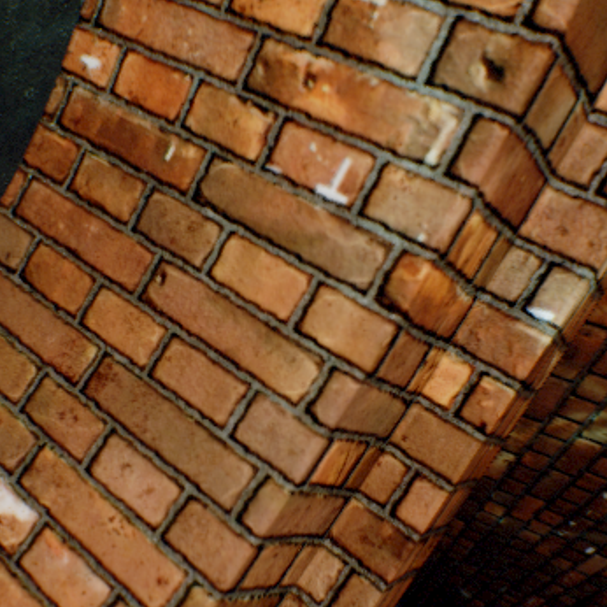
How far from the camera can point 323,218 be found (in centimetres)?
74

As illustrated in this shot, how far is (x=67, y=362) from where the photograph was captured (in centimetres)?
83

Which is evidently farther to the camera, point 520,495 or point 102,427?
point 520,495

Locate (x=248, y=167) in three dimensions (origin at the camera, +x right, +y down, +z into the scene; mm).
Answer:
(-79, -181, 790)

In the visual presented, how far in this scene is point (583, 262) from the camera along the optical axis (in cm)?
88

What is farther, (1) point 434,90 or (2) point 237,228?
(2) point 237,228

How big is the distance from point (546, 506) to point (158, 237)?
2666 mm

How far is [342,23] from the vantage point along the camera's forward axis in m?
0.74

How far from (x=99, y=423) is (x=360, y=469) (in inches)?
16.1

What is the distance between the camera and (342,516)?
3.04 feet

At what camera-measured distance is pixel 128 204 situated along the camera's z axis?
2.82 ft

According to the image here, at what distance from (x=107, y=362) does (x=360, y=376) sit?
38 cm

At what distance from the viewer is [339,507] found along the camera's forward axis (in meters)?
0.89

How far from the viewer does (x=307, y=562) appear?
895mm

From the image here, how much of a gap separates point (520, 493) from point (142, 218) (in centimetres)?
261

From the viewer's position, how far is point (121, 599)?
2.23 ft

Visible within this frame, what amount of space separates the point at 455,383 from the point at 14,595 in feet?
2.38

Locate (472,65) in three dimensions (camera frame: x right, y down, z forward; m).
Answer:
(0.18, -0.26, 0.67)

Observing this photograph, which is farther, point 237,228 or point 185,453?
point 237,228

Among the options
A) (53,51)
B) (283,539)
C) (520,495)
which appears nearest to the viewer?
(283,539)

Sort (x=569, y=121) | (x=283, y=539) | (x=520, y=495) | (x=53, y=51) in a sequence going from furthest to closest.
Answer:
(x=520, y=495)
(x=53, y=51)
(x=569, y=121)
(x=283, y=539)

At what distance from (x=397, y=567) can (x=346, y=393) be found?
38 cm

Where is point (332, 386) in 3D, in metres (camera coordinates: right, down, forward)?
(0.03, 0.11, 0.70)
